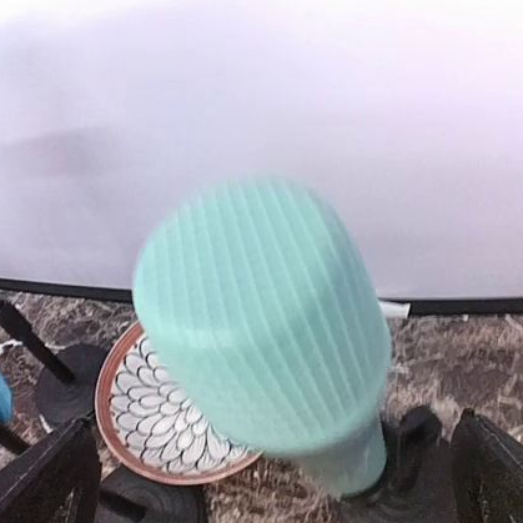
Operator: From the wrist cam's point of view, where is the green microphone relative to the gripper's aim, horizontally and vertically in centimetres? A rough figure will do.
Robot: Left: 0 cm and up: 5 cm.
